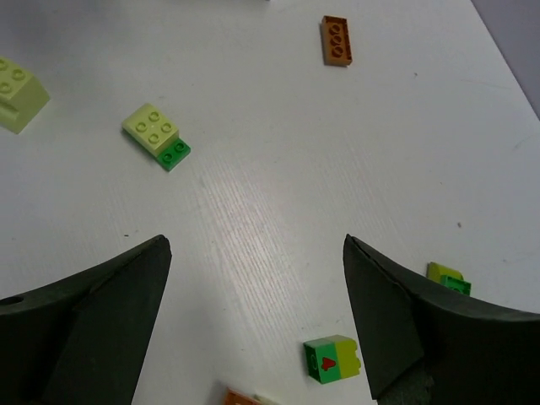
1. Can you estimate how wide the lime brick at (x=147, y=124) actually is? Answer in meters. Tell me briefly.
To fit around the lime brick at (x=147, y=124), the fingers should spread 0.044 m.
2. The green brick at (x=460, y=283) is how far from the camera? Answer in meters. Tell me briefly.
Relative to the camera, the green brick at (x=460, y=283) sits at a depth of 0.349 m.
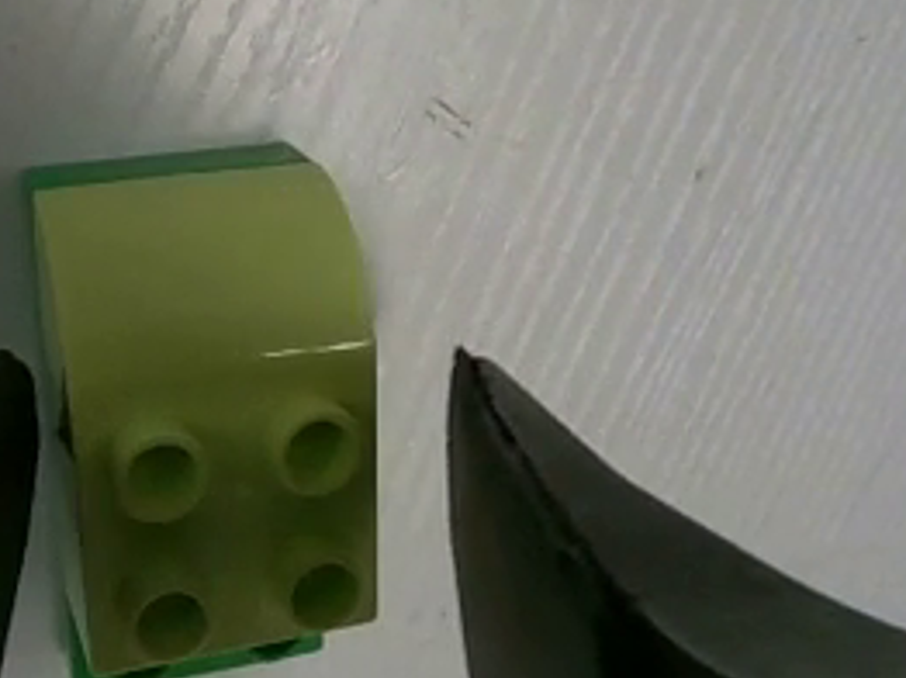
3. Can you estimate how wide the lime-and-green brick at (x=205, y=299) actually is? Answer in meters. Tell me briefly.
To fit around the lime-and-green brick at (x=205, y=299), the fingers should spread 0.032 m.
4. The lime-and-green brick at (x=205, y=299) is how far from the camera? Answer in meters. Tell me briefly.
Relative to the camera, the lime-and-green brick at (x=205, y=299) sits at a depth of 0.135 m.
